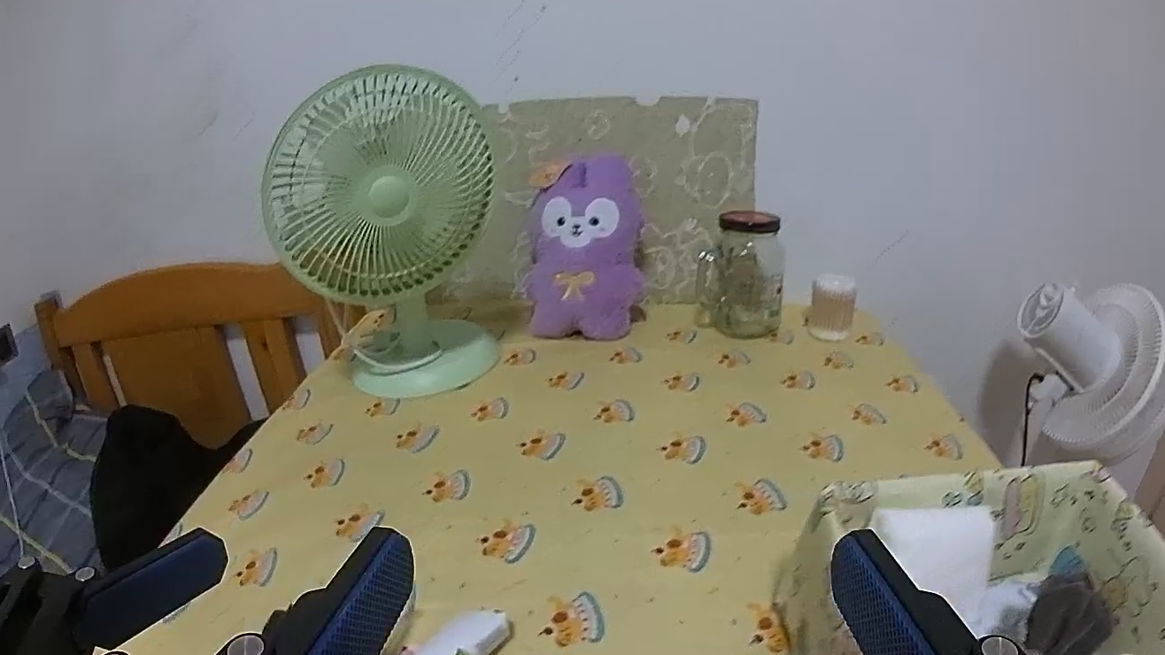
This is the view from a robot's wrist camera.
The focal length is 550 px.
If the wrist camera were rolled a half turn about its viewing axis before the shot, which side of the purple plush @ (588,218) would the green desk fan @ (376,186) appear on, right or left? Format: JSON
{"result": "right"}
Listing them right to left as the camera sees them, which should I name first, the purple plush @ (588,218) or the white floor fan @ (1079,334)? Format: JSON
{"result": "the white floor fan"}
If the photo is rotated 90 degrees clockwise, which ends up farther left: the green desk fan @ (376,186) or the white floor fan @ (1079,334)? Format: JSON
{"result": "the white floor fan"}
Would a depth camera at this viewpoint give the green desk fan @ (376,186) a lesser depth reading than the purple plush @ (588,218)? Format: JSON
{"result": "yes"}
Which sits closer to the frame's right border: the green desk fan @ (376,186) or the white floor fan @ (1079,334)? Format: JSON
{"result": "the white floor fan"}
